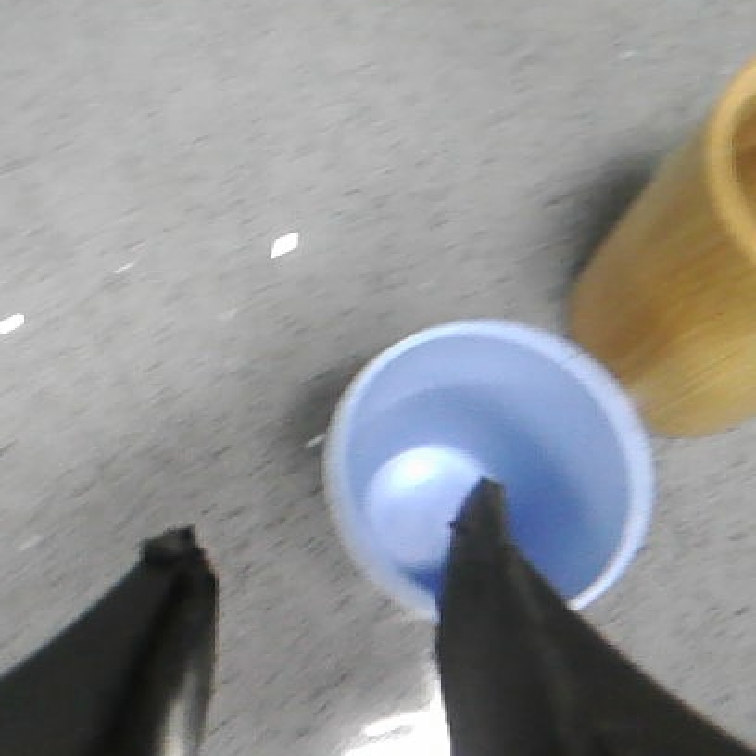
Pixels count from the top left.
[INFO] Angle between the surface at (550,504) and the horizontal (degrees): 77°
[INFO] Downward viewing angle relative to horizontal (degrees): 75°
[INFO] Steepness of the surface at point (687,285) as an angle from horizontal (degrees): 89°
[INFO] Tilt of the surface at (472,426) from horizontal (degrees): 82°
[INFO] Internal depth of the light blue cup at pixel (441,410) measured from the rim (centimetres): 10.0 centimeters
